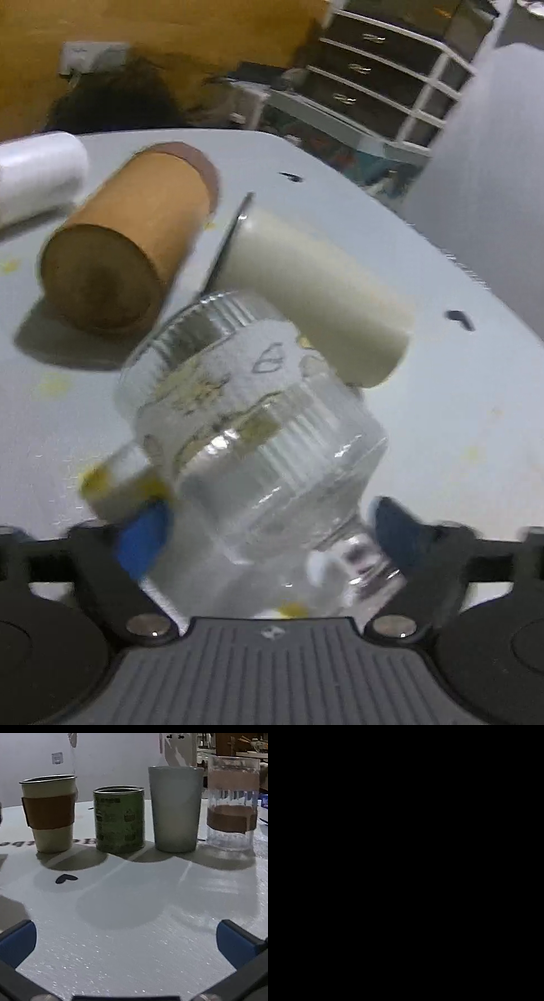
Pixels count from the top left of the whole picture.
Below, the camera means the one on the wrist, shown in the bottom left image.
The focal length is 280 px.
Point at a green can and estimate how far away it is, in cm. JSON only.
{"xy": [119, 818], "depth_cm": 36.2}
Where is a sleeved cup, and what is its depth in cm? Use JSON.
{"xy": [50, 813], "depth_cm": 36.1}
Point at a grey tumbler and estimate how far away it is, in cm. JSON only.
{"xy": [175, 808], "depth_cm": 35.1}
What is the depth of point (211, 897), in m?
0.26
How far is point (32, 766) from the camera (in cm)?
128.5
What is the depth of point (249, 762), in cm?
34.2
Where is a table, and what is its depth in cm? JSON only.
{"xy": [141, 911], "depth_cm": 23.9}
